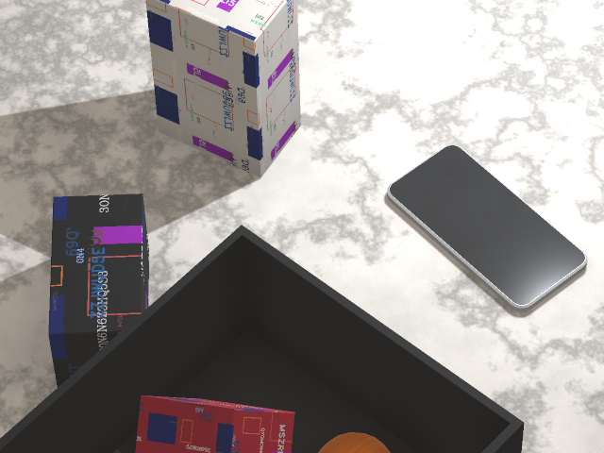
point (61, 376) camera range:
1.88 m.
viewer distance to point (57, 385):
1.89 m.
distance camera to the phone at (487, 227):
1.97 m.
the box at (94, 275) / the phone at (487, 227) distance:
0.31 m.
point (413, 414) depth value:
1.82 m.
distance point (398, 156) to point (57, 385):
0.34 m.
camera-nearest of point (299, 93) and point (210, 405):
Point (210, 405).
